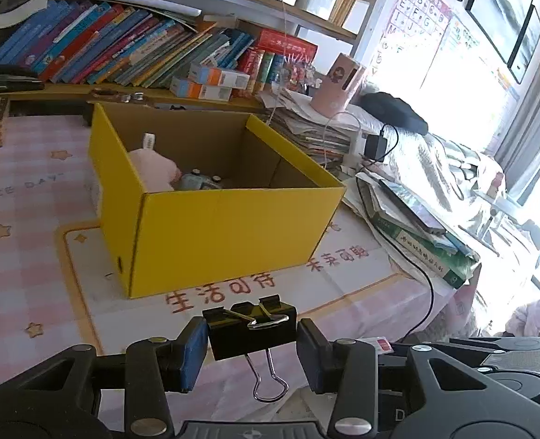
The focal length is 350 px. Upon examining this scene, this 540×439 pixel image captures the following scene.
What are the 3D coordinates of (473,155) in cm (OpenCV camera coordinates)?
(153.9, -50.5, 227.7)

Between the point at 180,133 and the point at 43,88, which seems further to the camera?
the point at 43,88

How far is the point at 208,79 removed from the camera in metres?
0.77

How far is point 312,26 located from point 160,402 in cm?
103.7

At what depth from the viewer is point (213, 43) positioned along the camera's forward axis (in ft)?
2.55

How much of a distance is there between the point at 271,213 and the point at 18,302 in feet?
0.84

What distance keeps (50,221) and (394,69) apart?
161.1 centimetres

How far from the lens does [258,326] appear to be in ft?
0.45

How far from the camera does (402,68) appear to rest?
5.008ft

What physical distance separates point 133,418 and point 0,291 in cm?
28.8

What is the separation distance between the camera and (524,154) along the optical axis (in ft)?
9.90

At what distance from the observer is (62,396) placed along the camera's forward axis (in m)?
0.06

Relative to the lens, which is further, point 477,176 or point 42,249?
point 477,176

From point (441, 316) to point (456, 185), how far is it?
139.9cm

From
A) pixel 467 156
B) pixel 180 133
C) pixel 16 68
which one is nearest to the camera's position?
pixel 180 133

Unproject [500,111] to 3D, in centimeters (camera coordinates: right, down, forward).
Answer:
(210.9, -101.9, 255.7)

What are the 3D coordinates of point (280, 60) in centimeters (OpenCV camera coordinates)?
(3.5, -45.3, 91.8)

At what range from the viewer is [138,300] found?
306 millimetres

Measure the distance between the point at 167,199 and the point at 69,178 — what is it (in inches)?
10.26

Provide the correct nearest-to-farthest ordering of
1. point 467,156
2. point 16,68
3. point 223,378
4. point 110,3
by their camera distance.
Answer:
point 223,378 < point 16,68 < point 110,3 < point 467,156

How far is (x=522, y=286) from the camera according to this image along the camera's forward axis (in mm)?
2159

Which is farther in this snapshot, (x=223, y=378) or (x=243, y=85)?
(x=243, y=85)

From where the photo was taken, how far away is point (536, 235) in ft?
7.99
